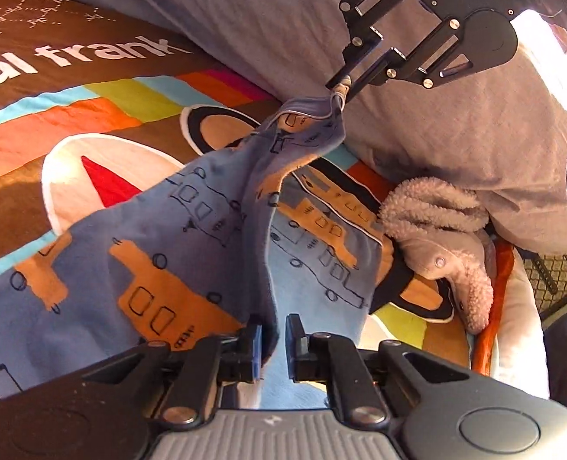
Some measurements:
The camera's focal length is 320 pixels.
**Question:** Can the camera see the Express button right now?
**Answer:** nope

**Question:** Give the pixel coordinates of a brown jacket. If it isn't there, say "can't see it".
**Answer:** can't see it

**Question:** i need the depth for the colourful bedspread seen at (11, 125)
If it isn't there, say "can't see it".
**Answer:** 17.7 cm

